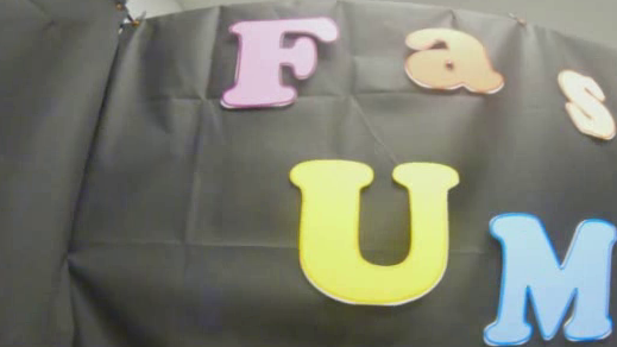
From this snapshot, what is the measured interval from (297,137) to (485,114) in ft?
1.597

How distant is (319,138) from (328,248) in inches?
12.06

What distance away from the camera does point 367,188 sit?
852mm

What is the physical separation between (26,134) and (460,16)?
1.218m

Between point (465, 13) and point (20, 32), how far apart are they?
1199 mm

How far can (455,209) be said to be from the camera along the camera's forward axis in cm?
80.9

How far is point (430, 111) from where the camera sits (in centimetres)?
92.2

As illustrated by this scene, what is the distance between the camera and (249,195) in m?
0.855

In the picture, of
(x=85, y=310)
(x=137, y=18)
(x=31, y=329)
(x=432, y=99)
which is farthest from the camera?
(x=137, y=18)

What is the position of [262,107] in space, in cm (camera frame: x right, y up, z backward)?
(-11.3, 19.6, -96.5)

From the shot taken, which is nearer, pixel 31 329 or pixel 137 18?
pixel 31 329

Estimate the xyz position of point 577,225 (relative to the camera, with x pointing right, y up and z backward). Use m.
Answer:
(0.670, -0.090, -0.769)

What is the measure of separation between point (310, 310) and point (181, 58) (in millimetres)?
861

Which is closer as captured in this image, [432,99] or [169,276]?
[169,276]

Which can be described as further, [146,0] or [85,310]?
[146,0]

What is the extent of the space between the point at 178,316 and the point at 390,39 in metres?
0.985

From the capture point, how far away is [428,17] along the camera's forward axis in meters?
1.044

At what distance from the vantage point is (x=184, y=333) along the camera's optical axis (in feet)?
2.329

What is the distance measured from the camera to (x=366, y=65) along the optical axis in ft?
3.248

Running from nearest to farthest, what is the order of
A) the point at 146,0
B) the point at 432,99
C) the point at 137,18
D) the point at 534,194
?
the point at 534,194 < the point at 432,99 < the point at 137,18 < the point at 146,0

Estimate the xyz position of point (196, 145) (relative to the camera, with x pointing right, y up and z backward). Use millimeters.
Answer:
(-274, 87, -925)

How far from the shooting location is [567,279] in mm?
708

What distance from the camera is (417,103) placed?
93.4cm
